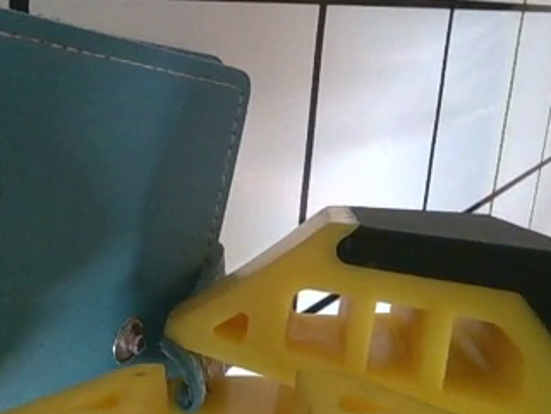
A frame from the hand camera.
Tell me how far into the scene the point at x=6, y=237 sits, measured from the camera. around 99 mm
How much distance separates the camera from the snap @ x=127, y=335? around 120 mm
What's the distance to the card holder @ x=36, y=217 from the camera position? around 101 mm
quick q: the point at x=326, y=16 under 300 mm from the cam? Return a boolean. true
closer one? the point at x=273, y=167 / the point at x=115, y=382 the point at x=115, y=382
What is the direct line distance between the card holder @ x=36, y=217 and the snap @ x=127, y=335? around 30 mm
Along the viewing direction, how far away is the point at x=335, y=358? around 107 mm
